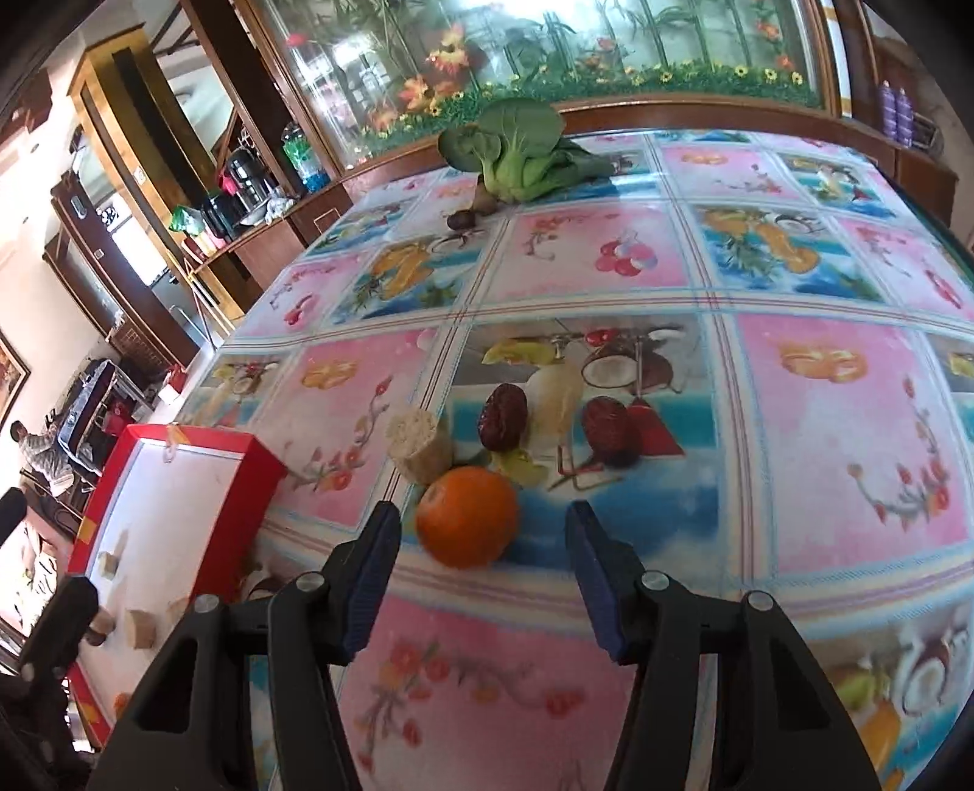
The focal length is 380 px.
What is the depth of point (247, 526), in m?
0.155
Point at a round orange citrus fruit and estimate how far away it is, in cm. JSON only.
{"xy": [468, 512], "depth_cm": 10.4}
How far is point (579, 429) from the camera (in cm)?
13.9
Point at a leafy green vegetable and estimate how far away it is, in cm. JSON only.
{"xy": [522, 155], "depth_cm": 25.9}
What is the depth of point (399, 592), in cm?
12.1
